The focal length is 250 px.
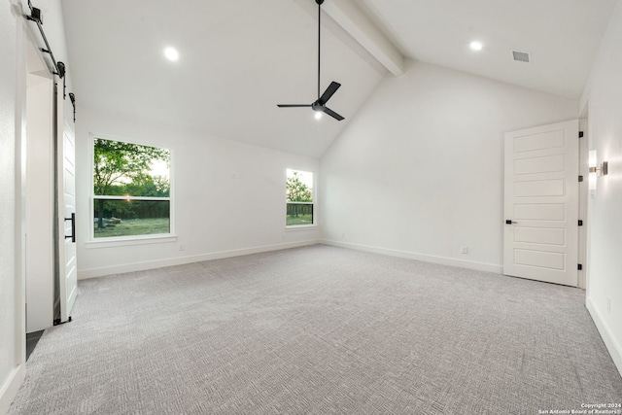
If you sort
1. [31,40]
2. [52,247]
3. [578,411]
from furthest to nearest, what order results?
[52,247] → [31,40] → [578,411]

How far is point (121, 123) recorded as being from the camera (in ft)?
13.6

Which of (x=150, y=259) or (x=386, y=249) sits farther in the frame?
(x=386, y=249)

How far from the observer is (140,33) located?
313cm

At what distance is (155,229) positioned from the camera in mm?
4574

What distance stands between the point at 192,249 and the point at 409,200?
4.56 metres

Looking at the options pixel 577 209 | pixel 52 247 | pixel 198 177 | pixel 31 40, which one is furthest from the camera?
pixel 198 177

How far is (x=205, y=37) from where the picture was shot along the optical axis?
134 inches

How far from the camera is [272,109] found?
16.6 feet

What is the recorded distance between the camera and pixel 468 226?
4523 millimetres

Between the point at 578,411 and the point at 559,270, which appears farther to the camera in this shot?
the point at 559,270

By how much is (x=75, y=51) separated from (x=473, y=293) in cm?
599

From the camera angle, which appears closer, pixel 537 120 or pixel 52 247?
pixel 52 247

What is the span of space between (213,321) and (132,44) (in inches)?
141

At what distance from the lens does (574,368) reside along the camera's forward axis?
176cm

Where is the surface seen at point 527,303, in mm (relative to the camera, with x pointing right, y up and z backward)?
(2552, -1135, -2934)

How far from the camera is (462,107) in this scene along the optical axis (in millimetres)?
4578

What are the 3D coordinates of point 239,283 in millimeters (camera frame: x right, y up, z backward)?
(-1046, -1110, -3639)

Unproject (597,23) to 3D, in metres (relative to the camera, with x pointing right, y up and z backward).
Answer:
(2.55, 1.64, -2.21)

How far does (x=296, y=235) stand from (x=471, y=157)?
14.3 feet

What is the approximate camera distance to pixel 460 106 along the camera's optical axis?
4.60 metres

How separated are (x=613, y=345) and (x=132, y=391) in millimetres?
3431

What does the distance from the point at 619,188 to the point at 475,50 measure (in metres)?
2.58
